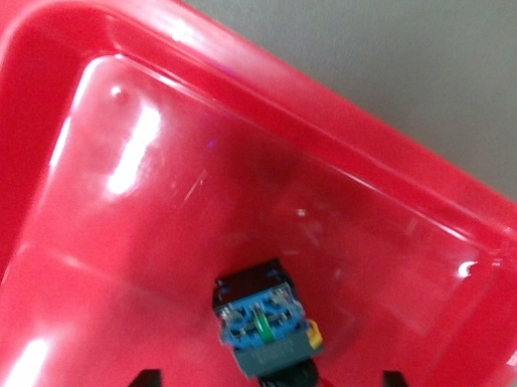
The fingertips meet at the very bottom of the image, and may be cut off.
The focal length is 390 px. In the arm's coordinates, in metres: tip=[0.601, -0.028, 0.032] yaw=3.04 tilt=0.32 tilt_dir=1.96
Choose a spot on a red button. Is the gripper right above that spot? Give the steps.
Red button: pixel (269, 336)
Spot straight below the gripper: (272, 374)
Offset right in the image ≈ -0.001 m
Offset up in the image ≈ 0.020 m
Image right, in the arm's axes = (cos(yaw), sin(yaw)) = (cos(3.04), sin(3.04)) = (-0.995, 0.101)
Image up, in the arm's axes = (-sin(yaw), cos(yaw)) = (-0.101, -0.995)
Move = offset right × image right + offset up × image up = -0.001 × (-0.995, 0.101) + 0.020 × (-0.101, -0.995) = (-0.001, -0.020) m
Target = tip + move = (0.601, -0.028) + (-0.001, -0.020) = (0.600, -0.048) m
Length of the move = √((-0.001)² + (-0.020)²) = 0.02002 m
Lined up (within 0.02 m)? 0.02002 ≥ 0.02, so no
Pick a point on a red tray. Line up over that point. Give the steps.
Red tray: pixel (63, 249)
Spot straight below the gripper: (272, 374)
Offset right in the image ≈ -0.085 m
Offset up in the image ≈ 0.053 m
Image right, in the arm's axes = (cos(yaw), sin(yaw)) = (cos(3.04), sin(3.04)) = (-0.995, 0.101)
Image up, in the arm's axes = (-sin(yaw), cos(yaw)) = (-0.101, -0.995)
Move = offset right × image right + offset up × image up = -0.085 × (-0.995, 0.101) + 0.053 × (-0.101, -0.995) = (0.079, -0.061) m
Target = tip + move = (0.601, -0.028) + (0.079, -0.061) = (0.680, -0.089) m
Length of the move = √(0.079² + (-0.061)²) = 0.100 m
Lined up before moving (within 0.02 m)? 0.100 ≥ 0.02, so no
